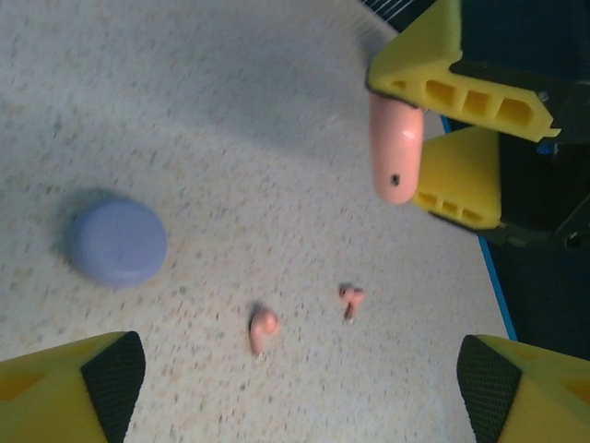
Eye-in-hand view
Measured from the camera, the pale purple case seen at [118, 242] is 185 mm away.
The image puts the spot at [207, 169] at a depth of 266 mm.
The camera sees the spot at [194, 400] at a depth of 207 mm.
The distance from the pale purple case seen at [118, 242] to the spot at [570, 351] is 718 mm.
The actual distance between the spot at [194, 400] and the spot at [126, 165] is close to 147 mm.
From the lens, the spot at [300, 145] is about 354 mm away.
